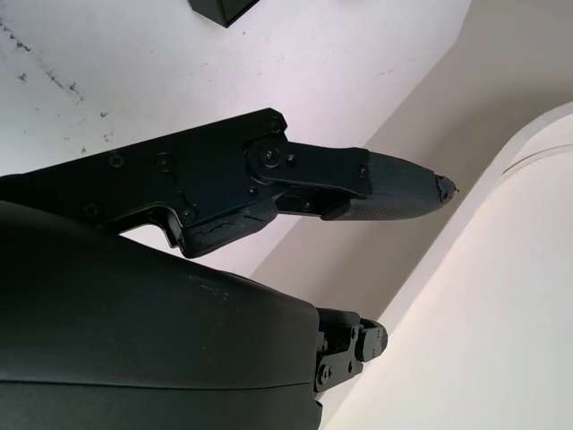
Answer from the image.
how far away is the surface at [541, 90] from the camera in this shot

1070mm

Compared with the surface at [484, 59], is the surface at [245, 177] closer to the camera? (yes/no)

yes

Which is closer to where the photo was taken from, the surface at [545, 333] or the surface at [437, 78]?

the surface at [545, 333]

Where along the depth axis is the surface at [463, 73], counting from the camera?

1089mm

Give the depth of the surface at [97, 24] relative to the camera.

219mm

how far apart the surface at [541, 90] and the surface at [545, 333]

718mm

